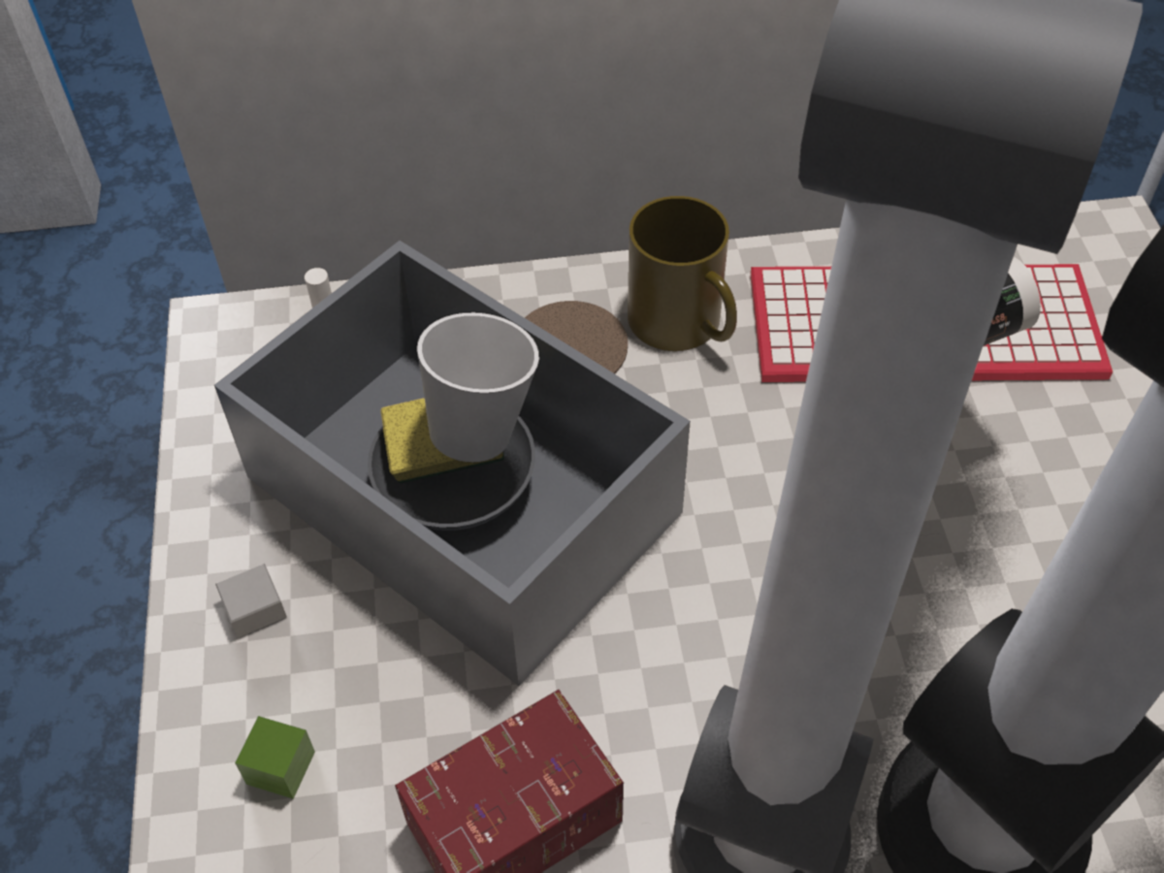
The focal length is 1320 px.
lens-to-surface at (837, 276) distance	53.2 cm
closest to lens, the surface at (650, 434) or the box at (514, 794)	The box at (514, 794)
depth at the mug at (679, 290)	111.3 cm
distance camera to the block at (275, 757)	90.8 cm
the surface at (930, 637) depth from viewpoint	99.8 cm
